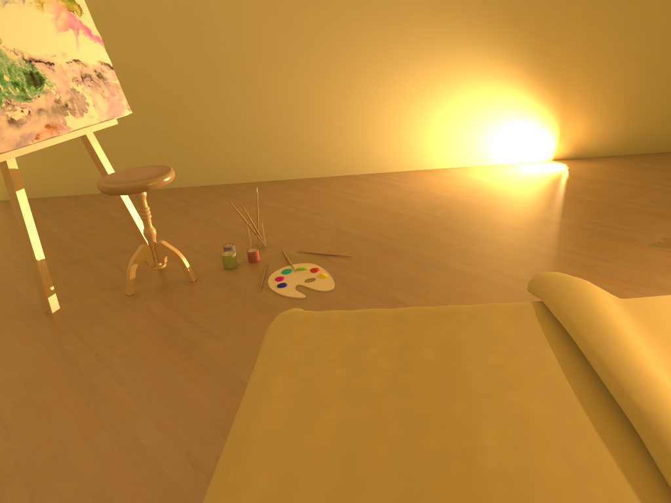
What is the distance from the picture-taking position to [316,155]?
14.1ft

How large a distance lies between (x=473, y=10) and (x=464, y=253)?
1.88 metres

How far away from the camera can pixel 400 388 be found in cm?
124

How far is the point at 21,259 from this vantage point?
3.40 metres

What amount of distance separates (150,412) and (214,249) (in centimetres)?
140

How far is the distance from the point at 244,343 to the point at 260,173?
2324 mm

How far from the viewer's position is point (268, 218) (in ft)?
11.9

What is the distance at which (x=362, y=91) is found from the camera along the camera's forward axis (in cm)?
409

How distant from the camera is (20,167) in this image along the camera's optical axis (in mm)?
4548

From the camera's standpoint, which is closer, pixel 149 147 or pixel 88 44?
pixel 88 44

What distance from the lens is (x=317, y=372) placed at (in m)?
1.32

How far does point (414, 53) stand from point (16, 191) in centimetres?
262

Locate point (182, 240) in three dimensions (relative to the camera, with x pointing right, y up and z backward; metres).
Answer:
(-0.90, 0.07, -3.42)

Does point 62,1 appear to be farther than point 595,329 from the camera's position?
Yes

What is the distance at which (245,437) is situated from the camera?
1145 mm

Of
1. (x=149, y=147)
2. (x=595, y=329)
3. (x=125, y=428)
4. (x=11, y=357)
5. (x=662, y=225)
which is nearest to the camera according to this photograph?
(x=595, y=329)

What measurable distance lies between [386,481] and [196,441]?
0.95m

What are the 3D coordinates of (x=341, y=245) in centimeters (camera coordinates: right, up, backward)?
(3, 3, -310)

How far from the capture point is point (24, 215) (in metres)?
2.63

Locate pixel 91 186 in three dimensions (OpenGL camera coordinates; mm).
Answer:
(-1916, 512, -4561)

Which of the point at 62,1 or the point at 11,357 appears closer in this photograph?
the point at 11,357

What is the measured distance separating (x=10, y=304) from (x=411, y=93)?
2803 millimetres

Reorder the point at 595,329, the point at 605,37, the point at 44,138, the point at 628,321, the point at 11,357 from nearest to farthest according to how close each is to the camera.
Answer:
the point at 595,329 < the point at 628,321 < the point at 11,357 < the point at 44,138 < the point at 605,37
